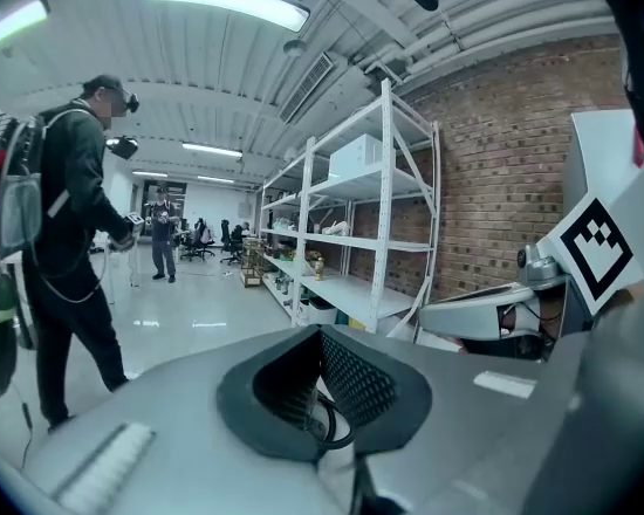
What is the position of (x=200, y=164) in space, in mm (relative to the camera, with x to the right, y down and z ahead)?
(-3655, -2726, 4208)

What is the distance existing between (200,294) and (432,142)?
10.557ft

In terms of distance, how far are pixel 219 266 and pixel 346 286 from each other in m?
3.625

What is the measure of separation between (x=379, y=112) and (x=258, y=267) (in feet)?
9.947

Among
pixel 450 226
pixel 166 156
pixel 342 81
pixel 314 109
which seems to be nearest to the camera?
pixel 450 226

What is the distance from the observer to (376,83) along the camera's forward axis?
1.269 m

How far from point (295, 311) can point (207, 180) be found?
5437 mm

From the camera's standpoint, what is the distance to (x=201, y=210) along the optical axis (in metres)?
4.880

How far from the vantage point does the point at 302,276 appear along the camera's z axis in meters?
1.677

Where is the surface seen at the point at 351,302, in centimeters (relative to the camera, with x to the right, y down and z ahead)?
(19.6, 29.9, 114.8)

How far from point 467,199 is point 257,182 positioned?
5753mm

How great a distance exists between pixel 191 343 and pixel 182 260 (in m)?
3.642

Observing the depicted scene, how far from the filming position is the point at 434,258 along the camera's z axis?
44.41 inches

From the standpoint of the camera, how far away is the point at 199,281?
2.747 m

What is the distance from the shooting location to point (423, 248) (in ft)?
3.423

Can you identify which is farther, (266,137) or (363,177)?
(266,137)

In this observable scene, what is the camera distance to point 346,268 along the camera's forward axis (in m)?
1.977

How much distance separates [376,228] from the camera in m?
1.682

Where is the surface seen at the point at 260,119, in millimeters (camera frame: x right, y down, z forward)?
(-1042, -2306, 2360)

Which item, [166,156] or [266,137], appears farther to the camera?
[166,156]

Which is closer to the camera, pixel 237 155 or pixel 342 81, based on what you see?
pixel 342 81

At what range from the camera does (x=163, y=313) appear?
5.100ft

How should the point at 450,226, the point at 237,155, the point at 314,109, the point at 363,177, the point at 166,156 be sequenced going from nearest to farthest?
the point at 363,177
the point at 450,226
the point at 314,109
the point at 237,155
the point at 166,156
